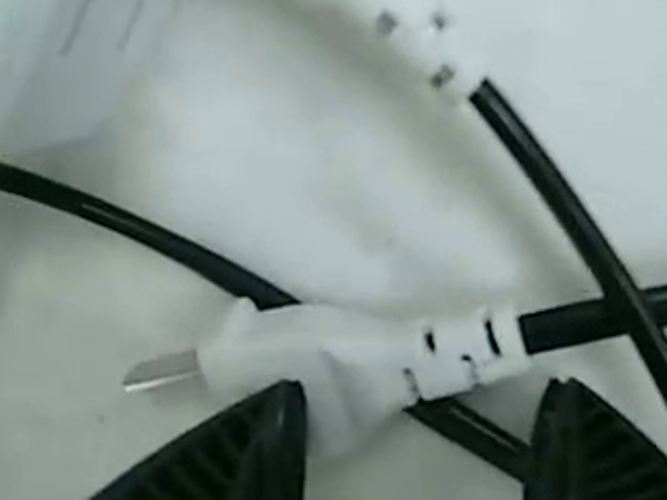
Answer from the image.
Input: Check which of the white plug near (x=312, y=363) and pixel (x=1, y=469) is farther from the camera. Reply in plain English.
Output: It would be pixel (x=1, y=469).
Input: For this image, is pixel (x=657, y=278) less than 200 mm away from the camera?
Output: Yes
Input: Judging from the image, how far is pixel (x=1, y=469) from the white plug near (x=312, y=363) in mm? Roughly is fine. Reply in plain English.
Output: 59 mm or so.
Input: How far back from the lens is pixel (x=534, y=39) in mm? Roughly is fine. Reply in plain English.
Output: 118 mm from the camera.
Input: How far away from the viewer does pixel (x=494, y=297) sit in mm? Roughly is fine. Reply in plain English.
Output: I'd estimate 127 mm.
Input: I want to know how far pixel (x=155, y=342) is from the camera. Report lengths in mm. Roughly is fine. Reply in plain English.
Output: It's about 141 mm away.
